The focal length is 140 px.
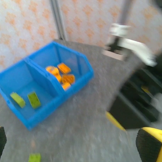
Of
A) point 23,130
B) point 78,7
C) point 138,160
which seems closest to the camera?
point 138,160

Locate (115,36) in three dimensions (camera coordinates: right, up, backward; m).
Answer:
(0.050, 0.065, -0.205)

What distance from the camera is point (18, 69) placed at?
54.5 cm

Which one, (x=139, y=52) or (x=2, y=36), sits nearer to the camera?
(x=139, y=52)

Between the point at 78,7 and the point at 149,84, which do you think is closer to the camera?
the point at 149,84

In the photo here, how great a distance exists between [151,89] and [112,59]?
481 millimetres

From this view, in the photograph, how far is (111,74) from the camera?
582 mm

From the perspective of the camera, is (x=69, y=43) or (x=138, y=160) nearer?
(x=138, y=160)

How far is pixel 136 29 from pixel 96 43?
0.23 metres

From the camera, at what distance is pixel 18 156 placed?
38.7 cm

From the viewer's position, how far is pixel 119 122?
0.633 feet

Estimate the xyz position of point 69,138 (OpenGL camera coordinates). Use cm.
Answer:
(-3.6, -17.3, -41.2)

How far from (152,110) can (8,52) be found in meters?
0.64

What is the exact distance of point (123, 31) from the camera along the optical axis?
0.655ft

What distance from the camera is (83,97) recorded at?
0.51 m

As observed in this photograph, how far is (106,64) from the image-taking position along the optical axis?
0.63 m

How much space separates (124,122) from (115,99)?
0.116ft

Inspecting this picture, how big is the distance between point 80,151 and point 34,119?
16.3cm

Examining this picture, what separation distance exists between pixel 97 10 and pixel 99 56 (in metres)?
0.22

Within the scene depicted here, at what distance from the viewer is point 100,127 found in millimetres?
426

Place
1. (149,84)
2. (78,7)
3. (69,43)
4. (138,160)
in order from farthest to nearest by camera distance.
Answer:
(69,43) → (78,7) → (138,160) → (149,84)

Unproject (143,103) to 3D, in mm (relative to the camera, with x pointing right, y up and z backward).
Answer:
(77, -27, -177)

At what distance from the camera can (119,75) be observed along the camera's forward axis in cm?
57.3
